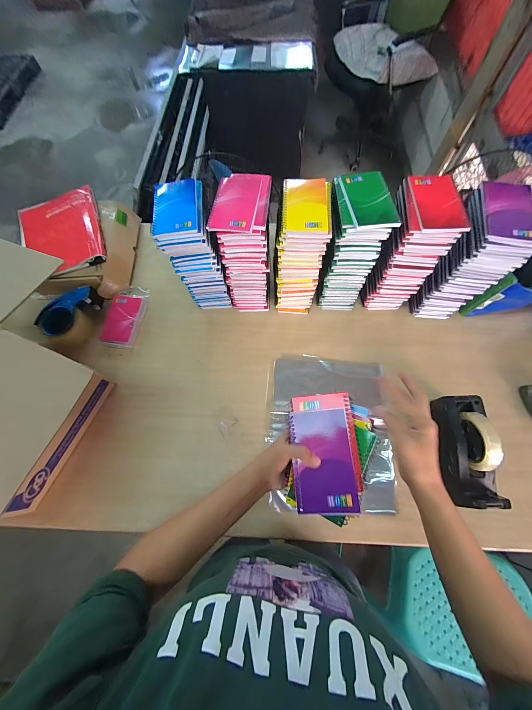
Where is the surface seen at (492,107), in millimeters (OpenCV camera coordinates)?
(1241, -1360, 1416)

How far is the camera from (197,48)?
162.1 cm

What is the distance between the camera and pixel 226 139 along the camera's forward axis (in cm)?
186.0

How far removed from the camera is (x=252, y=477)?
0.36m

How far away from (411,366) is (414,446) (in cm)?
38.8

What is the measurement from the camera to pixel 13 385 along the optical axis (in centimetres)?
41.6

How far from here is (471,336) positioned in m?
0.68

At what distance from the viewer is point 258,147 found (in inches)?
74.06

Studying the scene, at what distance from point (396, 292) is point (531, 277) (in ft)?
1.31

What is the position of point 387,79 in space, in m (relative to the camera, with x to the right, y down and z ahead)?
(0.895, -2.034, 1.909)

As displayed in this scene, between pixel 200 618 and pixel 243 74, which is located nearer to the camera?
pixel 200 618

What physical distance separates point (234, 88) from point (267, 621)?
2.42 meters

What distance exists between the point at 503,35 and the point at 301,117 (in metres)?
1.05

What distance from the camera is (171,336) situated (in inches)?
27.38

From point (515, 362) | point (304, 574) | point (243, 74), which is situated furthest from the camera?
point (243, 74)

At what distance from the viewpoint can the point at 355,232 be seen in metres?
0.47

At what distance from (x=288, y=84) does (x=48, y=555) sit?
315.0cm

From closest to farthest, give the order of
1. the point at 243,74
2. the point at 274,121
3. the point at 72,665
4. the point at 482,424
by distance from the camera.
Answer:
the point at 72,665
the point at 482,424
the point at 243,74
the point at 274,121

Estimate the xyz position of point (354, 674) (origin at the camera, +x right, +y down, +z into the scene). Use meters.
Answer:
(0.062, 0.224, 0.181)

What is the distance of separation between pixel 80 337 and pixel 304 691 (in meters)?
0.79

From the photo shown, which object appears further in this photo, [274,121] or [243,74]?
[274,121]

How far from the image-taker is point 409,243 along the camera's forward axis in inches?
18.96
